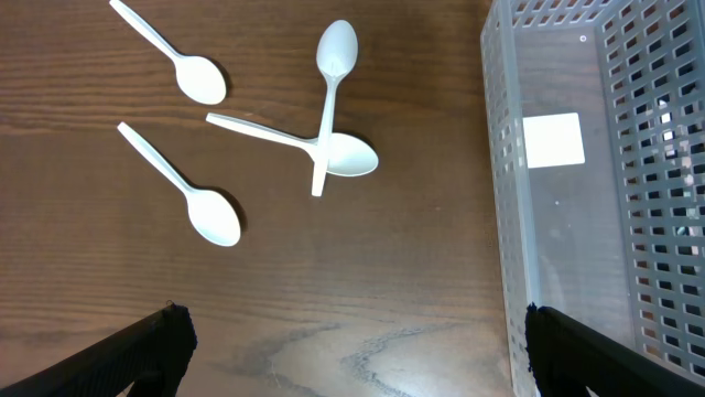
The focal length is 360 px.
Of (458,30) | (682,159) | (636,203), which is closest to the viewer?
(682,159)

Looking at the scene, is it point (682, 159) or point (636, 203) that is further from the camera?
point (636, 203)

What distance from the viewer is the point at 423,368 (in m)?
0.306

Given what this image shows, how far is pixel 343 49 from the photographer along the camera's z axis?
325 mm

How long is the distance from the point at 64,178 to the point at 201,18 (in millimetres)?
203

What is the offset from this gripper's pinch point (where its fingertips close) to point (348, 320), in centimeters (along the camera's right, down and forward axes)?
(-0.5, 7.3, 21.8)

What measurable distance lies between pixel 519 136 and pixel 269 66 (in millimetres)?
231

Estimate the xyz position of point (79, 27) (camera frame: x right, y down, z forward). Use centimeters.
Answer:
(-27.4, -17.1, 35.2)

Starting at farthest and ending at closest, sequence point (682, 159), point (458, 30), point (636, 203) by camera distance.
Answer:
point (458, 30) > point (636, 203) > point (682, 159)

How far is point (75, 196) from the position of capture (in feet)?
1.113

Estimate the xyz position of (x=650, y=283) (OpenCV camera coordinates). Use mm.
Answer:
(237, 68, 284)

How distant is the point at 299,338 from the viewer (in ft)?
1.034

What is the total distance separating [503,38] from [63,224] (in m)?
0.413

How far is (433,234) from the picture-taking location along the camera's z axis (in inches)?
12.38

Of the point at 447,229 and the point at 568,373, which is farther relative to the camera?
the point at 447,229

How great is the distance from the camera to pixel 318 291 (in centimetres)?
31.7

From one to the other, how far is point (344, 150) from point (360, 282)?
11.7cm

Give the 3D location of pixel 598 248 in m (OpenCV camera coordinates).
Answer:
(0.208, 0.043, 0.303)

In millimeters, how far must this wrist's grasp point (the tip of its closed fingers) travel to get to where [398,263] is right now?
224

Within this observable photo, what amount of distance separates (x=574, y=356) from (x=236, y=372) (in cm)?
31.0

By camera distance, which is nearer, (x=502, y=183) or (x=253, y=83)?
(x=502, y=183)

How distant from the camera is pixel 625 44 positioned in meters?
0.289

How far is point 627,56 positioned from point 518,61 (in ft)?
0.268

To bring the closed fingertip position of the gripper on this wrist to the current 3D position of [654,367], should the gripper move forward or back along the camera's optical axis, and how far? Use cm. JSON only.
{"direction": "back", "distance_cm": 3.3}

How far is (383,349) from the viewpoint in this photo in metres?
0.310

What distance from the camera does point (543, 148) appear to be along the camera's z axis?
0.312 metres

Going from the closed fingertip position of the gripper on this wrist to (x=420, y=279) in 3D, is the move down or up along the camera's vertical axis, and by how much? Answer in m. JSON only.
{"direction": "down", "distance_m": 0.037}
